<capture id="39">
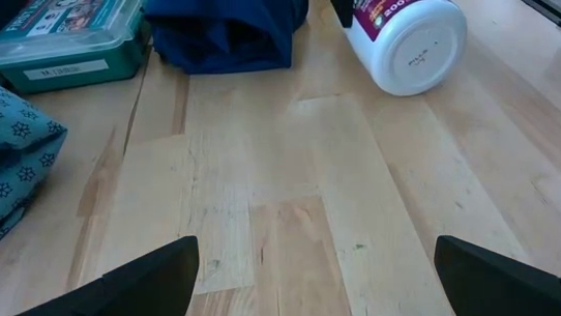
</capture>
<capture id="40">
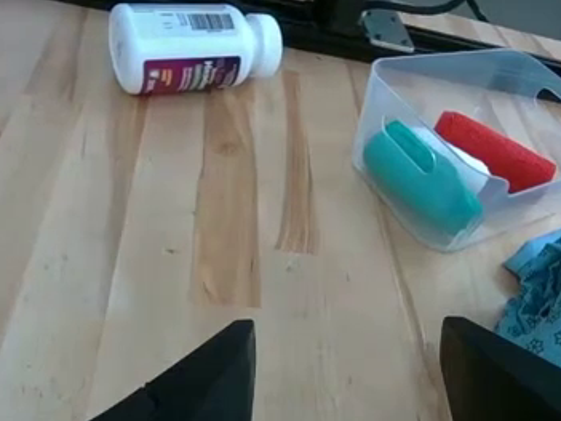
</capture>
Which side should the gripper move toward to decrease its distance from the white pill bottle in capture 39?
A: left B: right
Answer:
B
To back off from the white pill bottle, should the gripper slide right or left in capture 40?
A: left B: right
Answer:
B
